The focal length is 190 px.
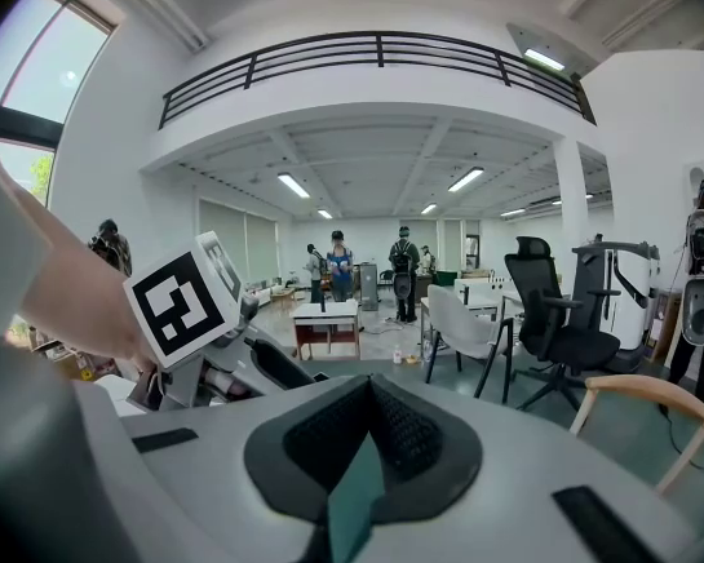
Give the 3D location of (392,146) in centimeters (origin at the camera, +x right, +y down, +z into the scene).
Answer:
(55.4, -198.1, 248.2)

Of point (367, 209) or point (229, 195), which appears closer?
point (229, 195)

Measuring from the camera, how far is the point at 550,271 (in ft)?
3.323

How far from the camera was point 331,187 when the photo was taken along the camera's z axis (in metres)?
4.205

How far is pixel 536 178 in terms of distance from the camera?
109.22 inches

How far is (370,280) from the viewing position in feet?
13.998

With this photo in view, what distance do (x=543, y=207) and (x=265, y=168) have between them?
6766mm

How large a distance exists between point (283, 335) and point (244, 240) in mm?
2805

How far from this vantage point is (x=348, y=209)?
16.132ft

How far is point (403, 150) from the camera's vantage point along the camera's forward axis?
2.560m

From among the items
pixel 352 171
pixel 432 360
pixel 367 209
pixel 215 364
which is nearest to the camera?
pixel 215 364

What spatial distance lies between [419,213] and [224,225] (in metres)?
4.650

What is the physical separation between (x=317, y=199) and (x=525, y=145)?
431.5 centimetres

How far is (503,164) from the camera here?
243.2cm

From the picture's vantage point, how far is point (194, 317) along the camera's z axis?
106 mm

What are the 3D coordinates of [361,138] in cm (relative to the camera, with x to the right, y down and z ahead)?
(9.1, -193.8, 230.6)

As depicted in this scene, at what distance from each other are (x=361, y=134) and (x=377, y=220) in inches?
110.32

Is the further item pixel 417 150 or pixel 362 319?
pixel 362 319

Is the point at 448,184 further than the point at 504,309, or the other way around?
the point at 448,184

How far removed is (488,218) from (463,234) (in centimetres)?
96.5

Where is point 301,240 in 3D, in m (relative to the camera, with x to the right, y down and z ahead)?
(-1.392, -1.113, 5.276)

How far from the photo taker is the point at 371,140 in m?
2.328

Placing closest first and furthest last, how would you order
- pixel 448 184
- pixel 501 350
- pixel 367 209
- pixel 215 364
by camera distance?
pixel 215 364 → pixel 501 350 → pixel 448 184 → pixel 367 209
